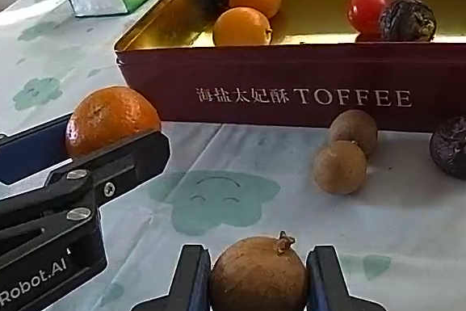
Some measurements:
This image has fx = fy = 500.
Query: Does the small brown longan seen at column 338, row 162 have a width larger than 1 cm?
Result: yep
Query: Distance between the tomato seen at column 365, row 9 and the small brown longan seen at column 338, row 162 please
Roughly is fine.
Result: ~14 cm
